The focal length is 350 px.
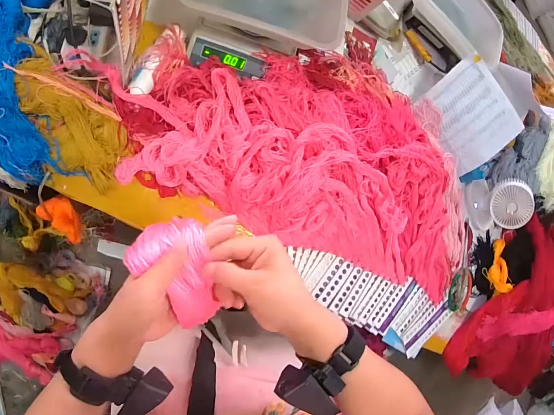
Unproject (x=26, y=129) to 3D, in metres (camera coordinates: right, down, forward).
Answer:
(-0.388, -0.123, 0.438)

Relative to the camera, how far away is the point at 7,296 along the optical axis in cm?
85.1

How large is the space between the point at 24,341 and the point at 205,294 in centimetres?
107.7

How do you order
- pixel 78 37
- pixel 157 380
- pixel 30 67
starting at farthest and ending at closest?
pixel 78 37 → pixel 30 67 → pixel 157 380

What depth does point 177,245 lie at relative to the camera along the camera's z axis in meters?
0.262

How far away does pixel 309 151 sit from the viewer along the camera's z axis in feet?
1.833

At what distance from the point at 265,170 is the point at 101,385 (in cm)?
38.5

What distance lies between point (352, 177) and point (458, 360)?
0.610 metres

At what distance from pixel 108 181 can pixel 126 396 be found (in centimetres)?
36.9

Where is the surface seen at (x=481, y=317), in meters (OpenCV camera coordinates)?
(0.593, 0.302, 0.827)

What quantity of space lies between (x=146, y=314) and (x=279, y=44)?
495 millimetres

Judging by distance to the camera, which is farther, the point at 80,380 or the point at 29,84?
the point at 29,84

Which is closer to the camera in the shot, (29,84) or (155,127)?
(29,84)

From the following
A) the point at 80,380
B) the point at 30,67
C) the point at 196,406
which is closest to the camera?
the point at 80,380

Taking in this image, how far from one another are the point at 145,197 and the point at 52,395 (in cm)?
38.0

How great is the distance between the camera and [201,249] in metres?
0.278

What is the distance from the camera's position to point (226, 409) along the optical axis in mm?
348

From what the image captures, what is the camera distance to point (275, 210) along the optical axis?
0.585 m

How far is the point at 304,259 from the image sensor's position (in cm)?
65.2

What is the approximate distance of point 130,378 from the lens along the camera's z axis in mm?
273

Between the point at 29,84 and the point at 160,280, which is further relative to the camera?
the point at 29,84

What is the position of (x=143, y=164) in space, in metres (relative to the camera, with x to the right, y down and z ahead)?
(-0.218, -0.071, 0.543)

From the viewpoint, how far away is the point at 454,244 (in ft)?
2.508
